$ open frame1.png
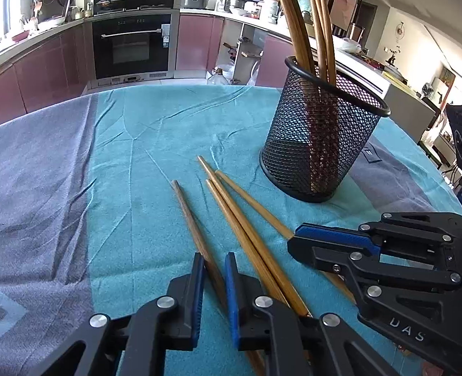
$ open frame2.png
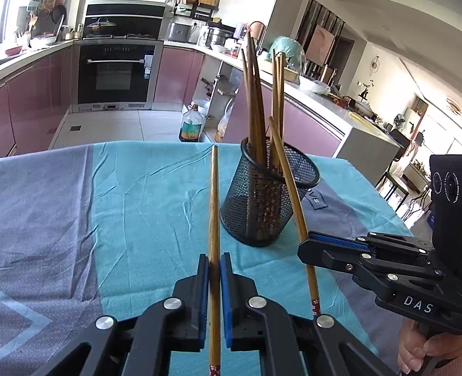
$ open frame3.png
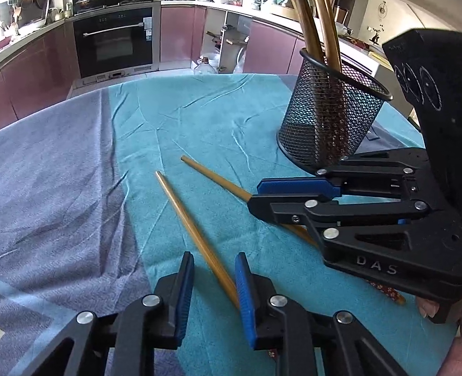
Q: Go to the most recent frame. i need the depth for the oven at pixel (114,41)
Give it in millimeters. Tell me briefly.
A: Approximately 1503 millimeters.
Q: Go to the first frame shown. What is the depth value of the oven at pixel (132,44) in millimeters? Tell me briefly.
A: 1607 millimeters from the camera.
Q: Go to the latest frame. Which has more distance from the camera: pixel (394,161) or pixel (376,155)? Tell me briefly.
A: Pixel (376,155) is further away.
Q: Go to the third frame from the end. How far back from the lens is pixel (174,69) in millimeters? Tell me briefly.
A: Roughly 1982 millimeters.
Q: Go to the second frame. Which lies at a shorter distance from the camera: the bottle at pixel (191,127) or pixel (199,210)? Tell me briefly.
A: Pixel (199,210) sits closer.
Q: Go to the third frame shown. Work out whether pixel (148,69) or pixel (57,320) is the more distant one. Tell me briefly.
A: Pixel (148,69), I'd say.
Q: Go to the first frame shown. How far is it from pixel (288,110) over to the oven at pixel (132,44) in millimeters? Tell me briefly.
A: Just about 2185 millimeters.
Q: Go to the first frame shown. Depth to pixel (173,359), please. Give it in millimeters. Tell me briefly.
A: I'd say 82 millimeters.
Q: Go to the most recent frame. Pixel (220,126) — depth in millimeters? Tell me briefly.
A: About 215 millimeters from the camera.
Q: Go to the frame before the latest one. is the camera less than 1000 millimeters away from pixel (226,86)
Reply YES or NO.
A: NO.
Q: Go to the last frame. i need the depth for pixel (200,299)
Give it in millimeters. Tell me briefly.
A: Somewhere near 109 millimeters.
